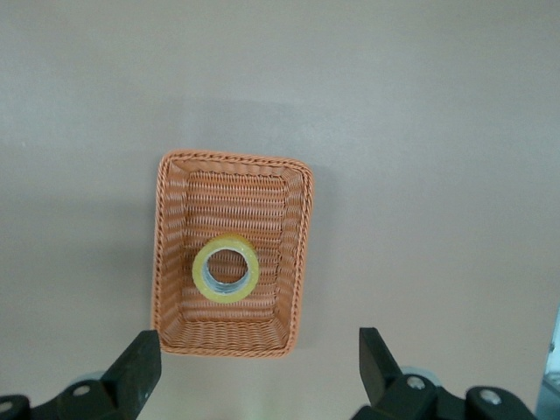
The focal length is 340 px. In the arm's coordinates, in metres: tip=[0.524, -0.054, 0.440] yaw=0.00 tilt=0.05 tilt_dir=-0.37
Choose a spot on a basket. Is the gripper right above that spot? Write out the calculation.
Basket: pixel (213, 192)
Spot straight below the gripper: (261, 211)
Offset right in the image ≈ -0.083 m
Offset up in the image ≈ 0.035 m
Image right, in the arm's axes = (cos(yaw), sin(yaw)) = (cos(0.00), sin(0.00)) = (1.000, 0.000)
Image up, in the arm's axes = (-sin(yaw), cos(yaw)) = (0.000, 1.000)
Move = offset right * image right + offset up * image up = -0.083 * (1.000, 0.000) + 0.035 * (0.000, 1.000) = (-0.083, 0.035) m
Goal = tip + move = (0.524, -0.054) + (-0.083, 0.035) = (0.441, -0.019) m
Length of the move = sqrt((-0.083)^2 + 0.035^2) = 0.090 m
Lined up (within 0.02 m)? 0.090 >= 0.02, so no
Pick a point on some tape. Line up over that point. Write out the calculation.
Tape: pixel (220, 292)
Spot straight below the gripper: (261, 211)
Offset right in the image ≈ -0.071 m
Offset up in the image ≈ -0.132 m
Image right, in the arm's axes = (cos(yaw), sin(yaw)) = (cos(0.00), sin(0.00)) = (1.000, 0.000)
Image up, in the arm's axes = (-sin(yaw), cos(yaw)) = (0.000, 1.000)
Move = offset right * image right + offset up * image up = -0.071 * (1.000, 0.000) + (-0.132) * (0.000, 1.000) = (-0.071, -0.132) m
Goal = tip + move = (0.524, -0.054) + (-0.071, -0.132) = (0.453, -0.186) m
Length of the move = sqrt((-0.071)^2 + (-0.132)^2) = 0.150 m
Lined up before the move (within 0.02 m)? 0.150 >= 0.02, so no
